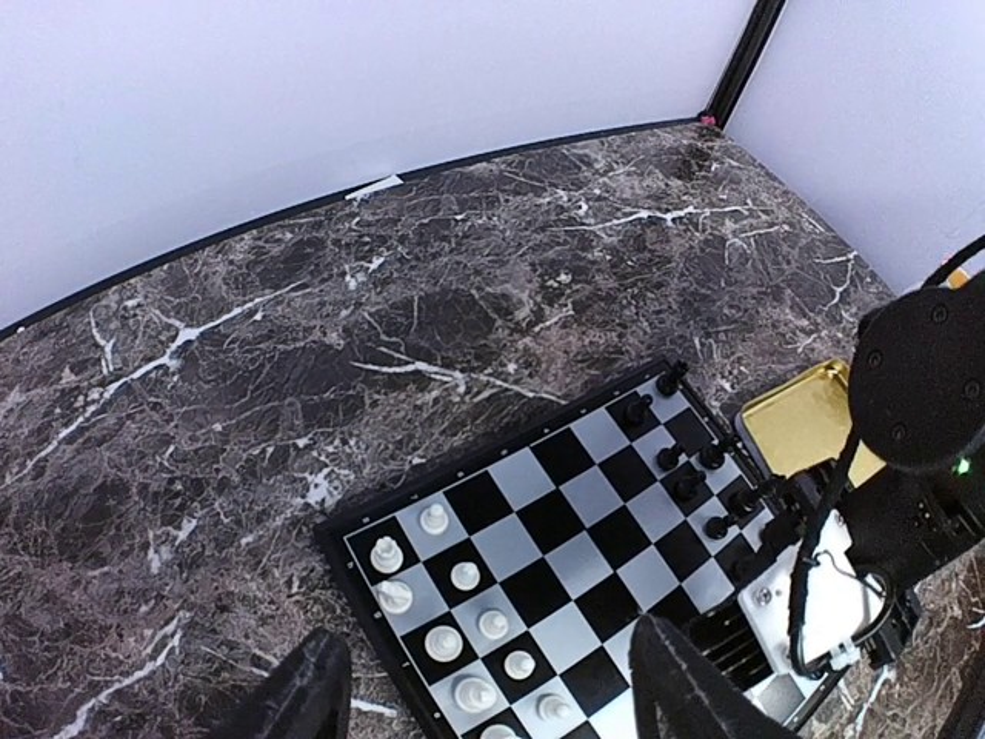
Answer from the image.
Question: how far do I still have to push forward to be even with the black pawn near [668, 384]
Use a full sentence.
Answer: Along the gripper's pointing direction, the black pawn near [668, 384] lies ahead of the fingertips by 10.7 in.

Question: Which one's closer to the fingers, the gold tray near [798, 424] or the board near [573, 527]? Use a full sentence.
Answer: Of the gold tray near [798, 424] and the board near [573, 527], the manipulator's fingertips sit nearer to the board.

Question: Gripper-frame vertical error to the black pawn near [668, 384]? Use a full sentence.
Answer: The TCP, moving up or down in the gripper frame to center on the black pawn near [668, 384], needs to go 2.8 in down.

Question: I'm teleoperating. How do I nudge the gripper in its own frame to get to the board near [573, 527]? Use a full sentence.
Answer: The TCP reaches the board near [573, 527] after a tool-frame translation of 2.1 in to the right, 4.9 in down and 7.1 in forward.

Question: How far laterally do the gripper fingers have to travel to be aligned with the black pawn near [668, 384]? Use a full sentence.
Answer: Relative to the jaws, the side-to-side position of the black pawn near [668, 384] is 5.3 in to the right.

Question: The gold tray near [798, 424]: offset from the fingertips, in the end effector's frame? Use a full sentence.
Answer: The TCP reaches the gold tray near [798, 424] after a tool-frame translation of 10.6 in to the right, 4.5 in down and 11.1 in forward.

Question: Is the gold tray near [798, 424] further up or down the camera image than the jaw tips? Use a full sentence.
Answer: The gold tray near [798, 424] is further up in the camera image.

